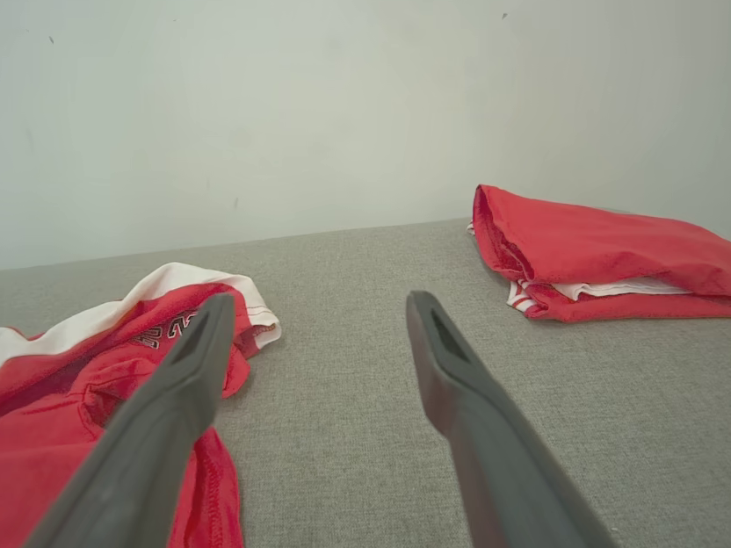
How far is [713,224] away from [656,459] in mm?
611

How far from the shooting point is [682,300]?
30.6 cm

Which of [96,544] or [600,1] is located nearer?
[96,544]

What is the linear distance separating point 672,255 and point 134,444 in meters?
0.36

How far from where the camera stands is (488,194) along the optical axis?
1.271 feet

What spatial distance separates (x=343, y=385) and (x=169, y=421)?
7.64 inches

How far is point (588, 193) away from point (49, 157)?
2.517ft

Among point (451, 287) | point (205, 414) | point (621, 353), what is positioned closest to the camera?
point (205, 414)

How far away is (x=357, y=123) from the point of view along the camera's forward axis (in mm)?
585

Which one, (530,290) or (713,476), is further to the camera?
(530,290)

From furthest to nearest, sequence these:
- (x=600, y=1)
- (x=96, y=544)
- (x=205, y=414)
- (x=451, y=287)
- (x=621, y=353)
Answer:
(x=600, y=1) > (x=451, y=287) > (x=621, y=353) > (x=205, y=414) > (x=96, y=544)

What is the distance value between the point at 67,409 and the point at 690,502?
0.31 metres

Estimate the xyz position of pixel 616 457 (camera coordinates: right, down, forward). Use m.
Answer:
(0.123, 0.091, 0.213)

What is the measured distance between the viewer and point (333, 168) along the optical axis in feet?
2.00

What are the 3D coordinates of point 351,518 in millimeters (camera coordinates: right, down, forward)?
(-6, 112, 191)

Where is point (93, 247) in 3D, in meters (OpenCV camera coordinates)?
(-0.420, -0.042, 0.638)

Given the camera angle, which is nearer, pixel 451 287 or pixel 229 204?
pixel 451 287

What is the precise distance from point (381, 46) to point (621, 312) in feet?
1.40

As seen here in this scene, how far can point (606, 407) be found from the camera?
0.24 m

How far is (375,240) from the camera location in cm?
45.1

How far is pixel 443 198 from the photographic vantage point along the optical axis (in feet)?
2.08

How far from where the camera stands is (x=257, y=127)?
0.58 meters

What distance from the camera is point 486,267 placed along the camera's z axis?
377mm
